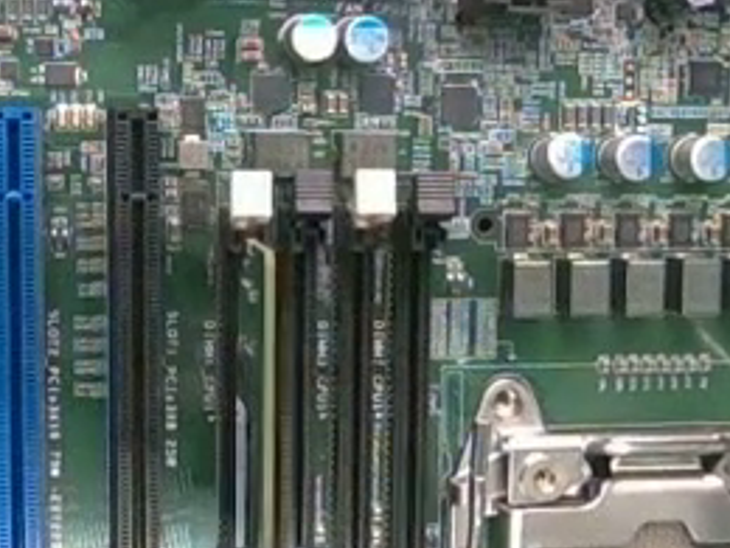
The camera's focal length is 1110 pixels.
**Question:** Give the depth of the spot at (318, 476) relative to the camera.
**Answer:** 7.9 inches.

**Question:** For this image, is the spot at (254, 422) less than 5.2 inches away from the camera?
**Answer:** No.

**Question:** Find the distance between the spot at (183, 290) and the camera.
**Answer:** 7.6 inches.

**Question:** From the camera, how far is the spot at (349, 189)?
**Answer:** 7.4 inches.

**Question:** How distant is the spot at (296, 335) from the spot at (279, 293)?
**Answer:** 0.3 inches.

**Question:** Measure the spot at (254, 422) to the spot at (349, 189), straight line.
**Answer:** 1.8 inches.

**Question:** Give the 3D distance separating the spot at (183, 290) and the spot at (473, 7).
**Answer:** 2.7 inches.

